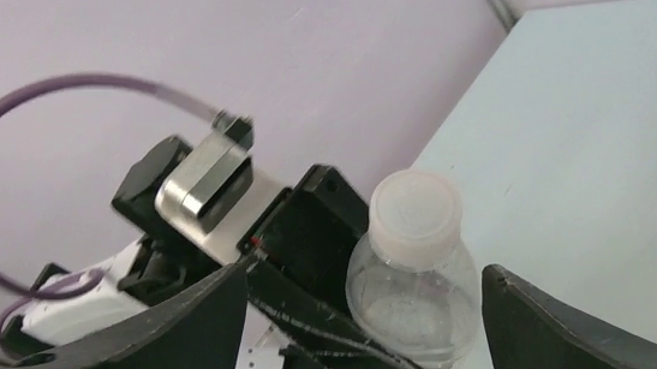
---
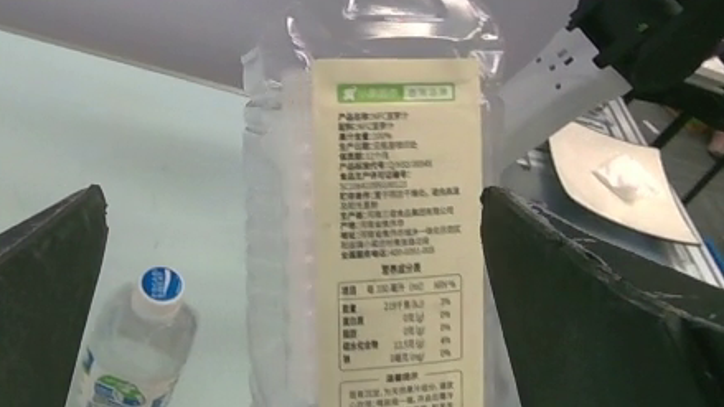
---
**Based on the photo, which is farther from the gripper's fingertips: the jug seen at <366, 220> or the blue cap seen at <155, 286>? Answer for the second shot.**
blue cap

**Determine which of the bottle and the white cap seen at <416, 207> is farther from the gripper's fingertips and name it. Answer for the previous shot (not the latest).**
bottle

